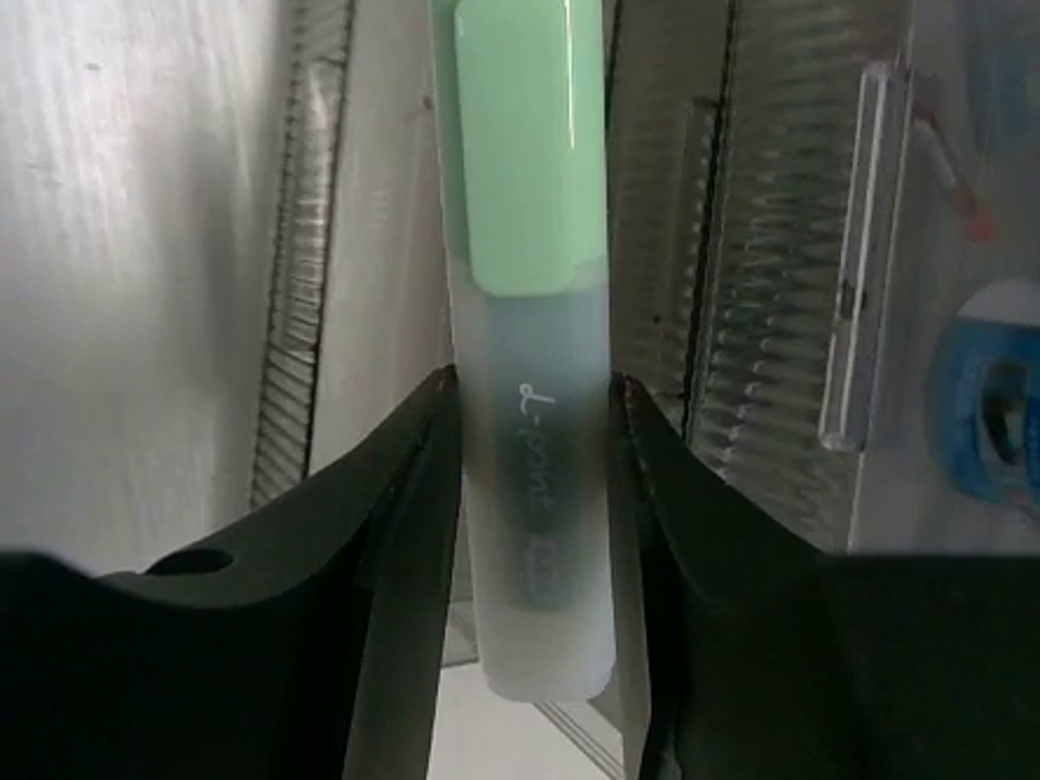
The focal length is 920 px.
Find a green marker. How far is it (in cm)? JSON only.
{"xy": [516, 22], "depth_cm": 12.1}
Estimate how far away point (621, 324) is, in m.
0.231
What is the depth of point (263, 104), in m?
0.261
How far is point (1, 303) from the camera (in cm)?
23.1
